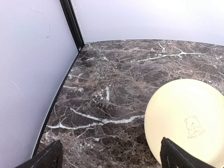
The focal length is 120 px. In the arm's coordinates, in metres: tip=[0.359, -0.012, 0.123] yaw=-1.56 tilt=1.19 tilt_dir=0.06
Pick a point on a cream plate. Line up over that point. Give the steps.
Cream plate: pixel (185, 119)
Going straight down, the gripper lands at: (121, 162)
Error right in the picture ≈ 0.130 m
Error up in the picture ≈ 0.059 m
Picture right, in the arm's axes = (cos(yaw), sin(yaw)) = (cos(-1.56), sin(-1.56)) = (0.011, -1.000)
Picture up, in the arm's axes = (-sin(yaw), cos(yaw)) = (1.000, 0.011)
Move = error right * picture right + error up * picture up = 0.130 * (0.011, -1.000) + 0.059 * (1.000, 0.011) = (0.060, -0.129) m
Goal = tip + move = (0.359, -0.012) + (0.060, -0.129) = (0.419, -0.141) m
Distance to move = sqrt(0.060^2 + (-0.129)^2) = 0.142 m
Lined up before the move (within 0.02 m)? 0.142 >= 0.02, so no
